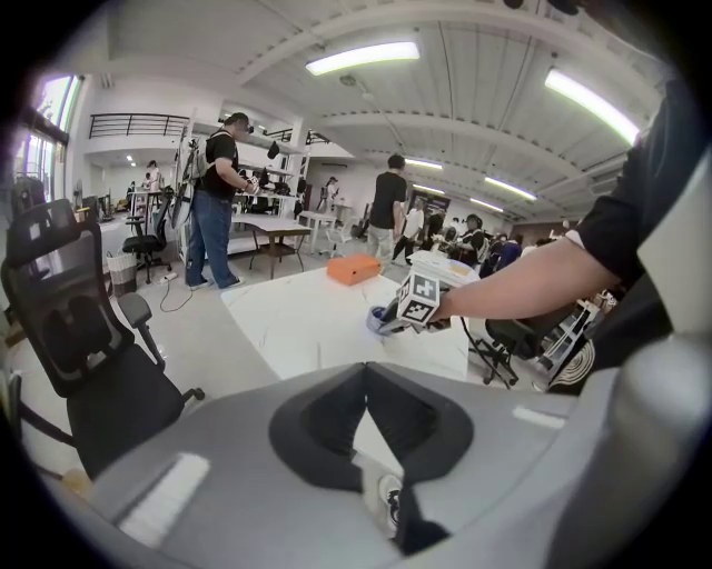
The spot at pixel (419, 139) — depth? Give it in feet.
around 9.3 ft
Between the spot at pixel (502, 208) and the spot at pixel (285, 323), what's the distance? Give it in feet.
around 20.5 ft
What's the depth of the spot at pixel (285, 323) in this frame? Give it in feet.
around 1.4 ft
Which is the more distant of the spot at pixel (295, 218) and the spot at pixel (415, 376)?
the spot at pixel (295, 218)
Say whether the spot at pixel (373, 137) is located less than 8 ft from the camera that shot this. Return a boolean.
false
